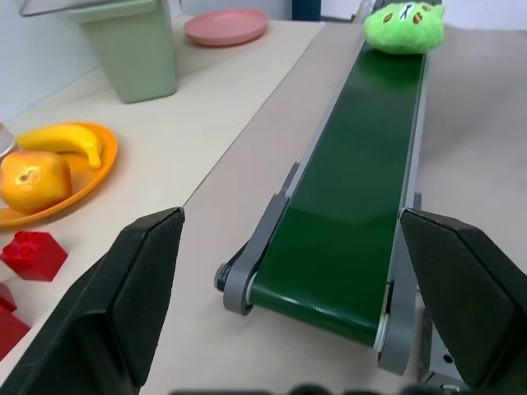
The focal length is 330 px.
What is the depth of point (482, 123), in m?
0.410
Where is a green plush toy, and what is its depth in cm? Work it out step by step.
Position in the image: (403, 27)
Edges: (364, 26), (443, 29)
Size in the image = √((443 − 364)² + (29 − 26)²) = 79 px
Actual size ≈ 9.6 cm
Depth = focal length × actual size ÷ size in the image = 330 × 9.6 ÷ 79 = 40.1 cm
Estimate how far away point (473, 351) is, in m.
0.069
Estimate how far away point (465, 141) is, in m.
0.388
